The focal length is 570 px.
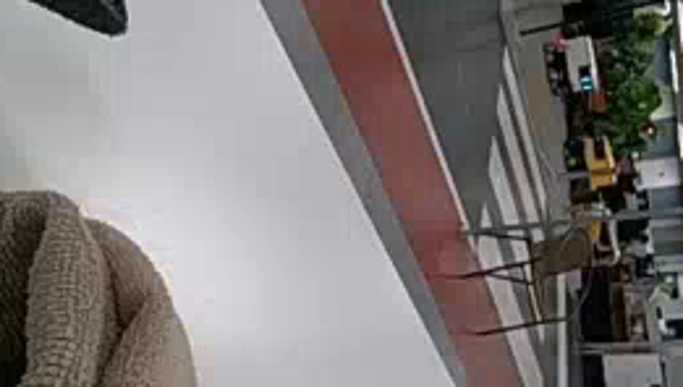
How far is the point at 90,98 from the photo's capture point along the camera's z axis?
256mm

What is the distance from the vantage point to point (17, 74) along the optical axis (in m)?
0.227

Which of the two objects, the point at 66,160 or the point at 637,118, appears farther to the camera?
the point at 637,118

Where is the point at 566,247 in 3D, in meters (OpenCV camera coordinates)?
(1.339, 0.318, 3.349)

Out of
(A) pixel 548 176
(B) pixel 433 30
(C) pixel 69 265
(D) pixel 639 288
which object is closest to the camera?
(C) pixel 69 265

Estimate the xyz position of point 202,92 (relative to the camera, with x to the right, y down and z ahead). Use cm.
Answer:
(-8.0, -5.8, 32.5)

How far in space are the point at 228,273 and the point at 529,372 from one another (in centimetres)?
479.3

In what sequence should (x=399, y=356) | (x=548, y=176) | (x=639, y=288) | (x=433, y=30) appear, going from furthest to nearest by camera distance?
(x=639, y=288)
(x=548, y=176)
(x=433, y=30)
(x=399, y=356)

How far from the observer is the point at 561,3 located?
24.110ft

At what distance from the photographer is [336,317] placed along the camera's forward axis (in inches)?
16.83

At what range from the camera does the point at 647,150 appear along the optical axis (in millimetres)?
8282

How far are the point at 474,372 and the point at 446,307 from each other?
0.584 m

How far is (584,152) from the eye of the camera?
768.8 centimetres

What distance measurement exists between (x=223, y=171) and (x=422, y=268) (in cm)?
278.4

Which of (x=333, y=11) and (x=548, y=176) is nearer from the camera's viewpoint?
(x=333, y=11)

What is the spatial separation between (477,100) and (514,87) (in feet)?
5.137

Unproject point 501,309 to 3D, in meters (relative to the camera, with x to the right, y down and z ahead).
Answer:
(1.164, 0.847, 4.130)

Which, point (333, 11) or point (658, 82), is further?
point (658, 82)

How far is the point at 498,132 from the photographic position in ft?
15.941

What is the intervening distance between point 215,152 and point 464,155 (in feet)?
12.047

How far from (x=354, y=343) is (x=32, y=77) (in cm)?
30.4

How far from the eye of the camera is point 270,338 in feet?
1.159

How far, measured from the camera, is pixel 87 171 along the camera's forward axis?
25.1cm
